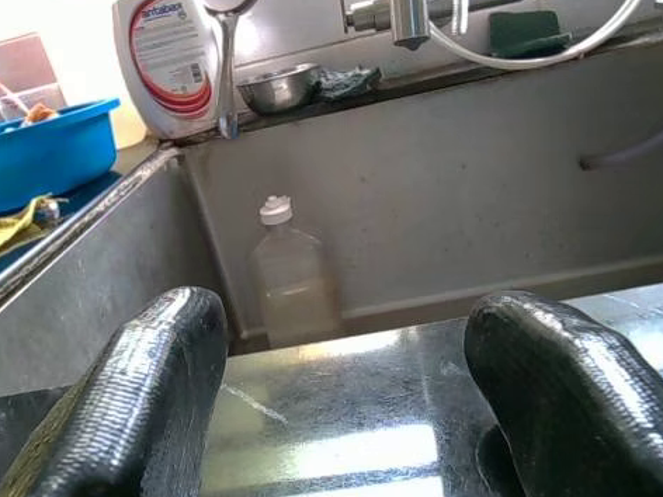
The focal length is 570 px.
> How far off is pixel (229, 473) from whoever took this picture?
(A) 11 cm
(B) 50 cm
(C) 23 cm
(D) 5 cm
(A) 11 cm
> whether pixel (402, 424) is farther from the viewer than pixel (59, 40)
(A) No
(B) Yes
(A) No
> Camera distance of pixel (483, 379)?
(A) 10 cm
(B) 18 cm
(A) 10 cm
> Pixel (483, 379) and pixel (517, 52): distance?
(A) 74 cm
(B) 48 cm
(B) 48 cm
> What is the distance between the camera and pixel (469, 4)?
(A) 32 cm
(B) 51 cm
(B) 51 cm
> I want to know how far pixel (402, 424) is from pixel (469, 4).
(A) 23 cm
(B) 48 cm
(B) 48 cm
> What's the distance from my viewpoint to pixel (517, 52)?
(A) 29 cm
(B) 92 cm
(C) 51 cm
(C) 51 cm
